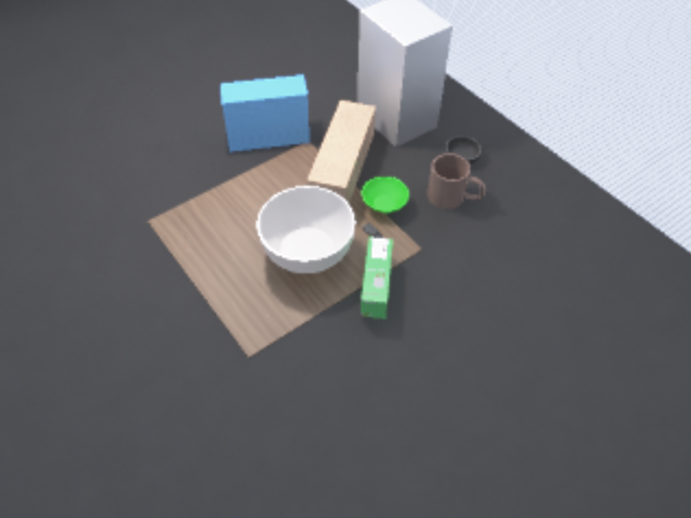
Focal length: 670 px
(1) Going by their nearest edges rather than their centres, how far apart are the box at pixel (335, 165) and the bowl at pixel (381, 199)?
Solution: 2 cm
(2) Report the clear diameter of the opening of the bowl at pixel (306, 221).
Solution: 16 cm
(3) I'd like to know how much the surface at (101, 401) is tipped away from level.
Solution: 0 degrees
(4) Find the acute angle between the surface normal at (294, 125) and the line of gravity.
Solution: 90 degrees
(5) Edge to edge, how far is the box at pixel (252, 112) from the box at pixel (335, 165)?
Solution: 5 cm
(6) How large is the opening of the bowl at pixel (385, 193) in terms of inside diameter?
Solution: 8 cm
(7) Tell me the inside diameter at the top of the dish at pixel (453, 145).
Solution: 6 cm
